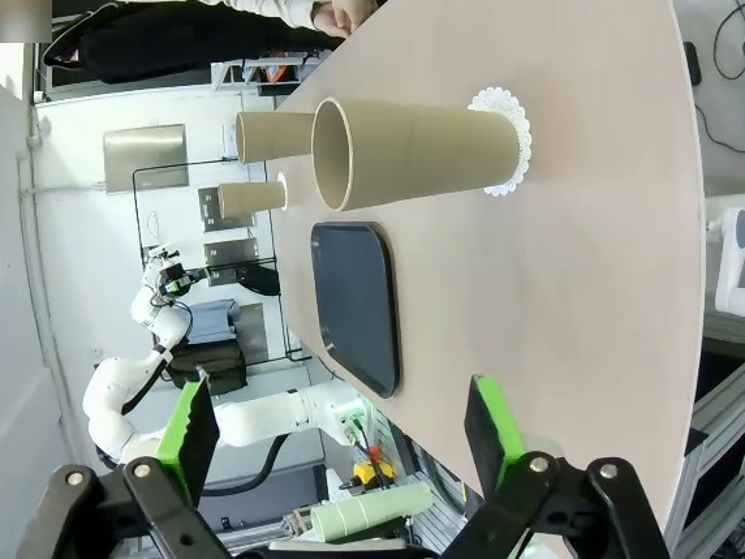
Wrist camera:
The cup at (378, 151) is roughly sixty-eight millimetres across.
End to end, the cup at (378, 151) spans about one hundred seventy-two millimetres.
